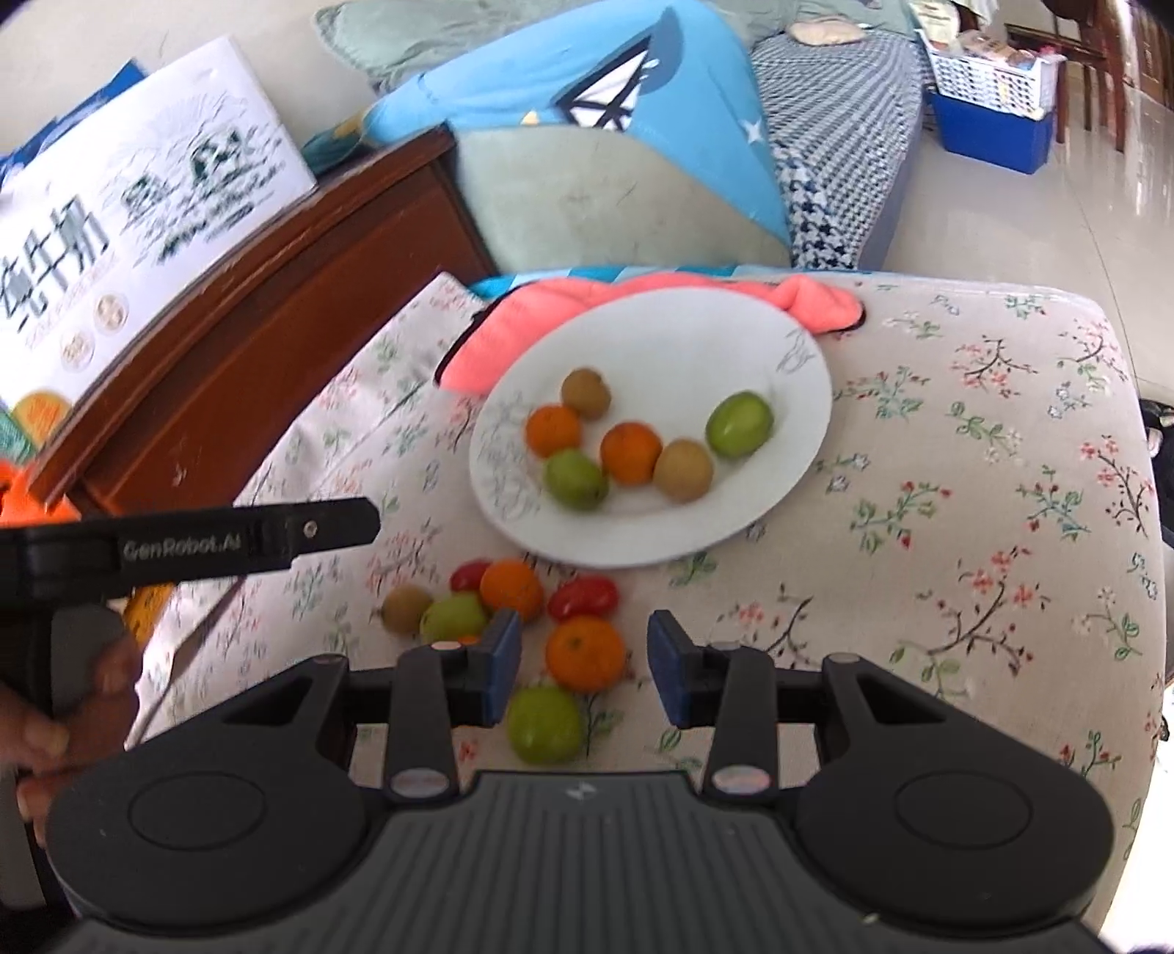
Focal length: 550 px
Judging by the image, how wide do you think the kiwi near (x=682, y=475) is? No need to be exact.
3 centimeters.

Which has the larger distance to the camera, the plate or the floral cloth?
The plate.

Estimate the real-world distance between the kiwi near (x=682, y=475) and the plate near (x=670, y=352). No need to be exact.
11 centimeters.

